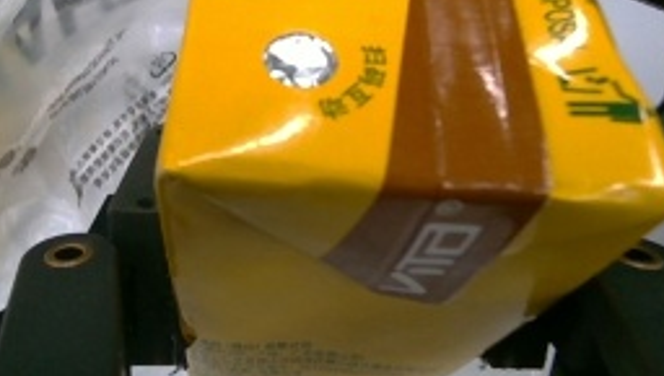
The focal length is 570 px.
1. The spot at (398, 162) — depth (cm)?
~4 centimeters
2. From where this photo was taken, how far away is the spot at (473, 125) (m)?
~0.05 meters
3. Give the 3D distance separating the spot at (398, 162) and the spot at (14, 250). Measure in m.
~0.19 meters
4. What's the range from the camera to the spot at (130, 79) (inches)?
~9 inches
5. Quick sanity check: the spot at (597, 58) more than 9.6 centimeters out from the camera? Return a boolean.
false
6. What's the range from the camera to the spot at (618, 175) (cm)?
~5 centimeters
